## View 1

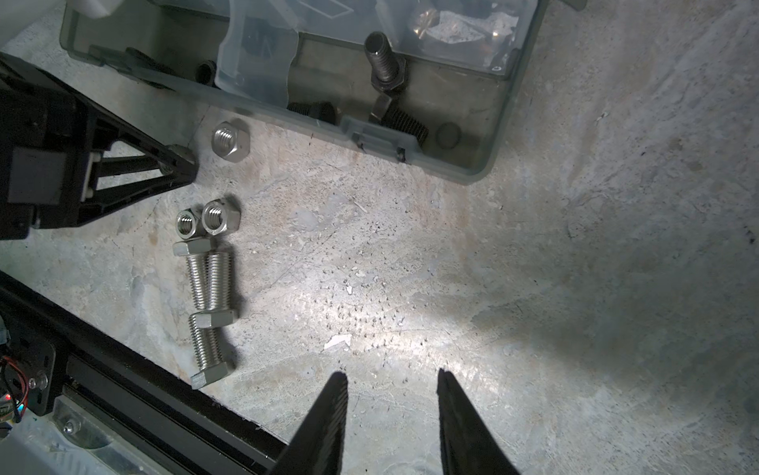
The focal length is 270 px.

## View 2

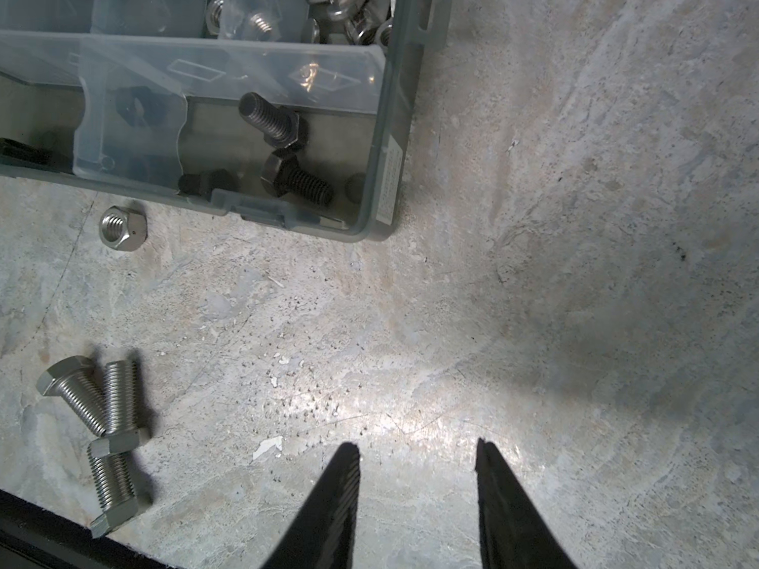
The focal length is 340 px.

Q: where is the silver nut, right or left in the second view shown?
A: left
